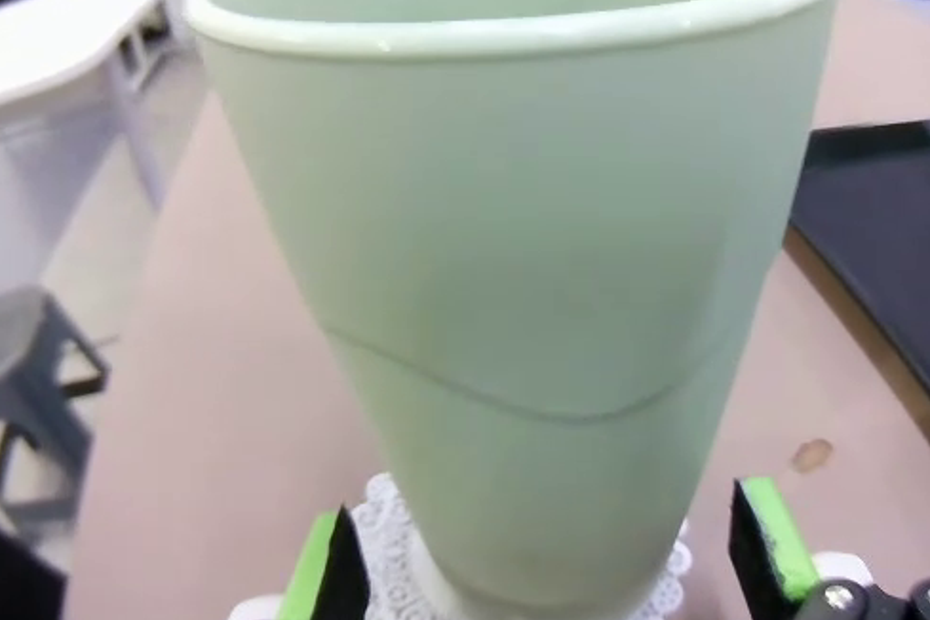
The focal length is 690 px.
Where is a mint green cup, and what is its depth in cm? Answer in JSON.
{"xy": [518, 105], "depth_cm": 6.0}
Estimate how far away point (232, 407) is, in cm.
23.1
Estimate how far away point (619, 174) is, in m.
0.07
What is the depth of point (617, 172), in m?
0.07
